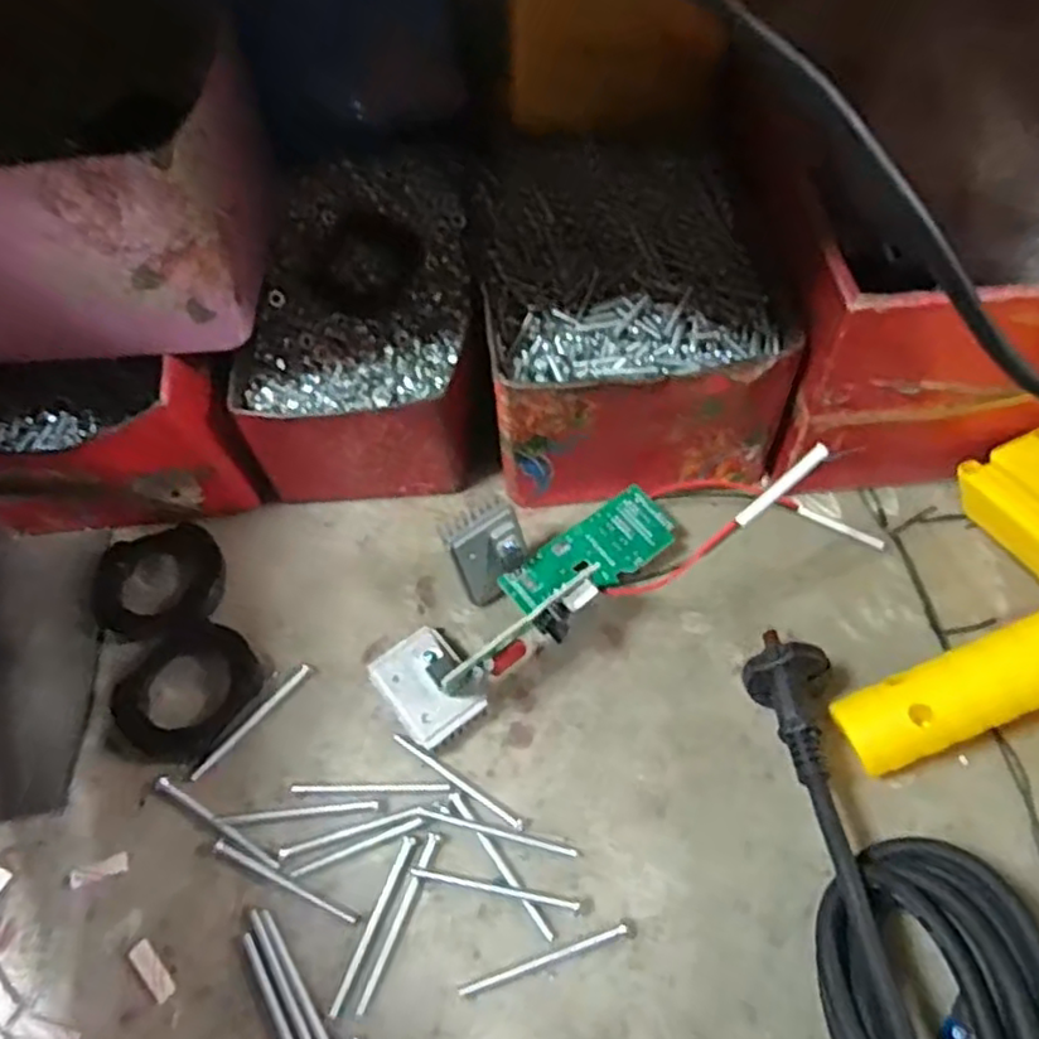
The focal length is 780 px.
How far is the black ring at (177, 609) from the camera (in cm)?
36.2
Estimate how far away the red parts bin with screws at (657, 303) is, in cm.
39.0
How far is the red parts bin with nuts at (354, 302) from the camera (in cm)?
40.4
